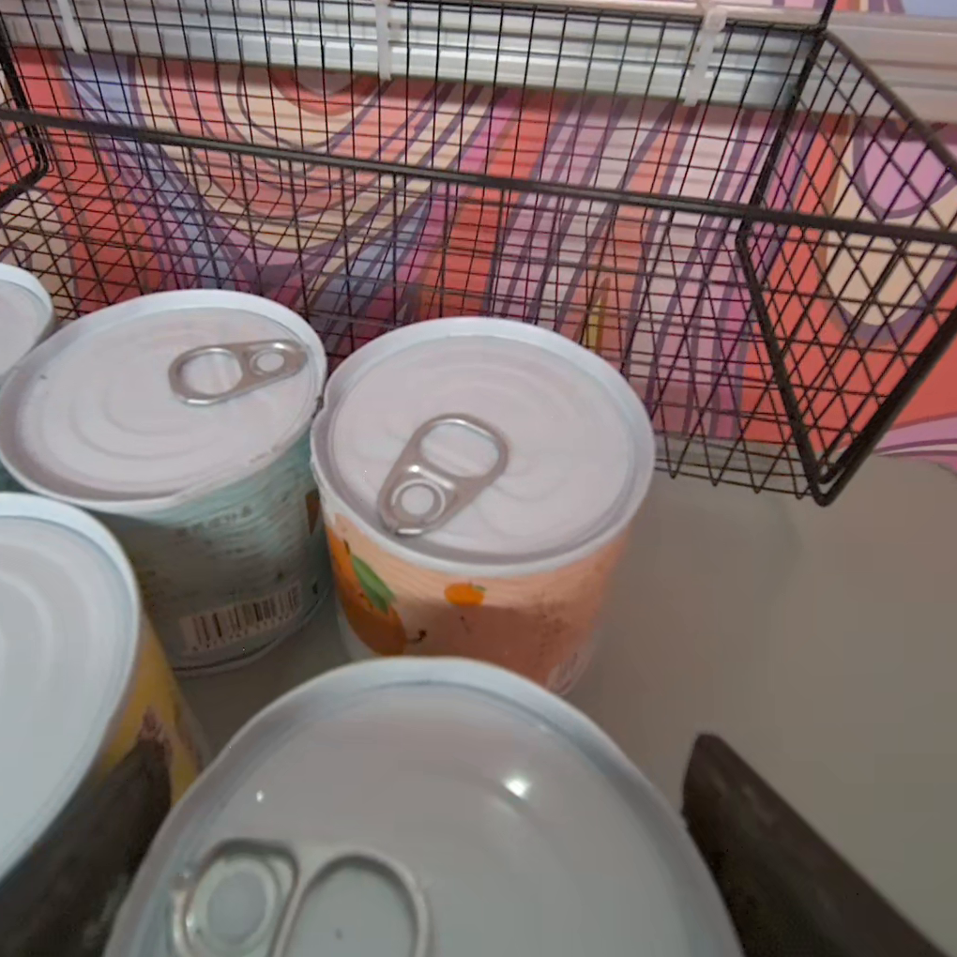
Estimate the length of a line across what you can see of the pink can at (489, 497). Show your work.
Actual size ≈ 6.5 cm
Endpoints: (314, 467), (631, 523)
Apparent size = √((631 − 314)² + (523 − 467)²) = 322 px
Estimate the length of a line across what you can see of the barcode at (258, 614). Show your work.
Actual size ≈ 2.9 cm
Endpoints: (183, 638), (300, 602)
Apparent size = √((300 − 183)² + (638 − 602)²) = 122 px
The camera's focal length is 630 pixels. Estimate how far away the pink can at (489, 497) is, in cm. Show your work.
Depth = focal length × actual size / apparent size = 630 × 6.5 / 322 = 12.7 cm
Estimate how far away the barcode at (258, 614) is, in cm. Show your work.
Depth = focal length × actual size / apparent size = 630 × 2.9 / 122 = 15.0 cm
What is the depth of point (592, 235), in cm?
35.7
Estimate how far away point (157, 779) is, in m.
0.09
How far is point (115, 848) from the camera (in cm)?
7.9
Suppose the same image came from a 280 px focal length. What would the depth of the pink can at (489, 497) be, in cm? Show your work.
Depth = focal length × actual size / apparent size = 280 × 6.5 / 322 = 5.7 cm
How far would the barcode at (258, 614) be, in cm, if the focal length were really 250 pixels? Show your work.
Depth = focal length × actual size / apparent size = 250 × 2.9 / 122 = 5.9 cm
